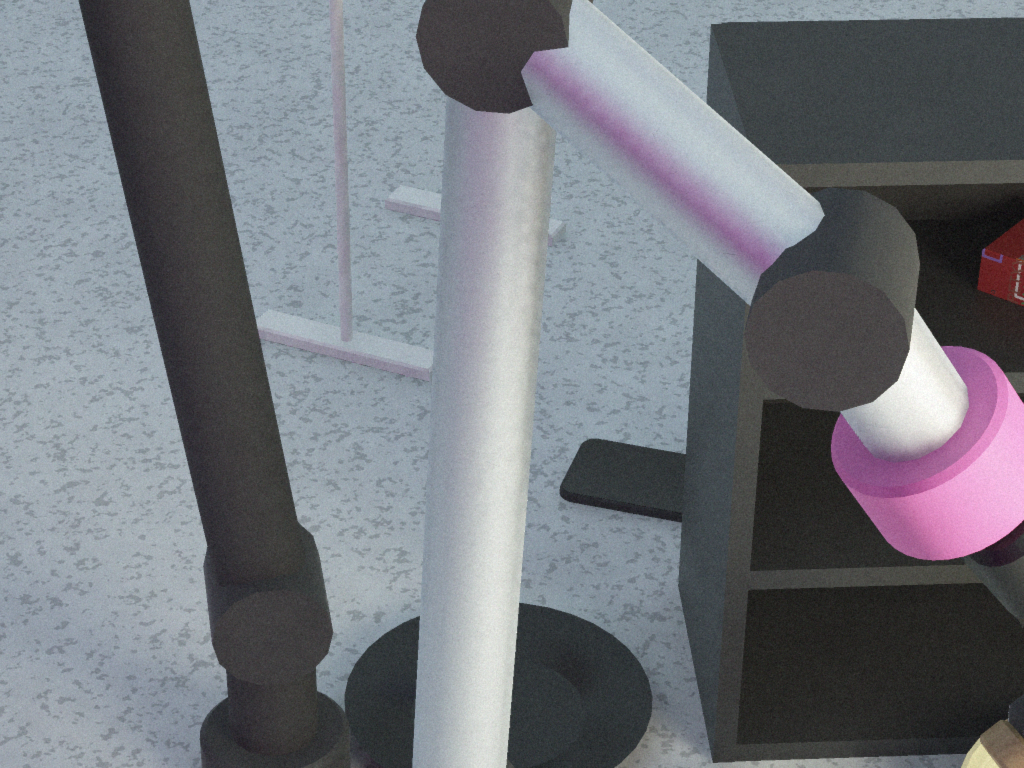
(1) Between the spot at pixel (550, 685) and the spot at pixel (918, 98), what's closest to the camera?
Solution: The spot at pixel (918, 98), it seems.
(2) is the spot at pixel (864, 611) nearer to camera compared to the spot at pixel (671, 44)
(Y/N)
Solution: Y
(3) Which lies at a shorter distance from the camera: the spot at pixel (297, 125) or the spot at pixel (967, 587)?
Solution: It looks like the spot at pixel (967, 587) is nearer.
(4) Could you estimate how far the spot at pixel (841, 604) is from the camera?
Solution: 5.3 feet, roughly.
